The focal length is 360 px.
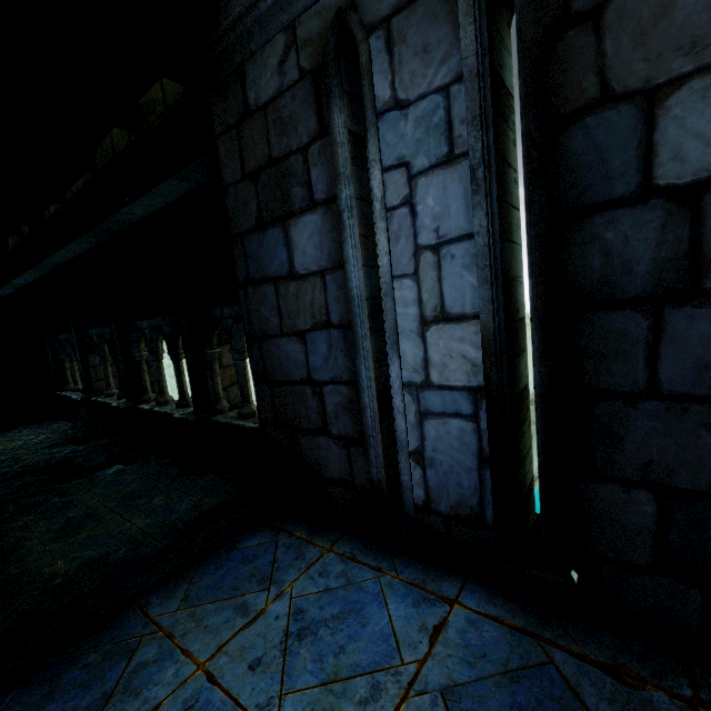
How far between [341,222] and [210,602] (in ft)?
9.03

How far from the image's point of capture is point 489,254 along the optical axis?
2014mm

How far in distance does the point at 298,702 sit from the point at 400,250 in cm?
251

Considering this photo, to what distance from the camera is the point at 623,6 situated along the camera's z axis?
1.53m

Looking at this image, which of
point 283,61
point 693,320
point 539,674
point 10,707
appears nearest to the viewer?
point 693,320

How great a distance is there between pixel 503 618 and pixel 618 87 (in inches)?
108

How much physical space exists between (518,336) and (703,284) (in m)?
0.93

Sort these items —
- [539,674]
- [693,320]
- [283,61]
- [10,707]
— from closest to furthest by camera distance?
1. [693,320]
2. [539,674]
3. [10,707]
4. [283,61]

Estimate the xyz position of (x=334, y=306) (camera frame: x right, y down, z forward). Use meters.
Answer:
(-0.16, -0.38, 2.75)

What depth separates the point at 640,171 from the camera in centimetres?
159

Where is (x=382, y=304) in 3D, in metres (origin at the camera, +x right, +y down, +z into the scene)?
(0.19, -0.36, 2.54)

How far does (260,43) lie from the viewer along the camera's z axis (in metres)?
2.74

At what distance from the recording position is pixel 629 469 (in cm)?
180

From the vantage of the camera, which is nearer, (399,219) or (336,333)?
(399,219)

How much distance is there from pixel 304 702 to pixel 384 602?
0.68 meters

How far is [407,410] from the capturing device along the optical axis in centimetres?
253

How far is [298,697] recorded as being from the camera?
172cm

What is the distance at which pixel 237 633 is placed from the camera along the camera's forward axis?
210 centimetres

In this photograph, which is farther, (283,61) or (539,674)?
(283,61)

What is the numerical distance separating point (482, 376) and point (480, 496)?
0.80 metres

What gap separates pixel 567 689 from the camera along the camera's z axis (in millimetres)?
1619

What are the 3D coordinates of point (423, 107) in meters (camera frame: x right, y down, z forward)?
(0.41, -1.47, 2.11)
